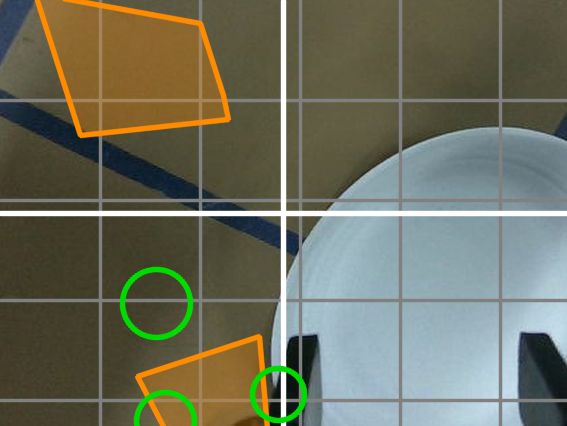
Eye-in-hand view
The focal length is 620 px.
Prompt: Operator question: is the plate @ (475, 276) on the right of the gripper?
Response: Yep.

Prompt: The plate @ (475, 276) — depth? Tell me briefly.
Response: Maybe 0.34 m.

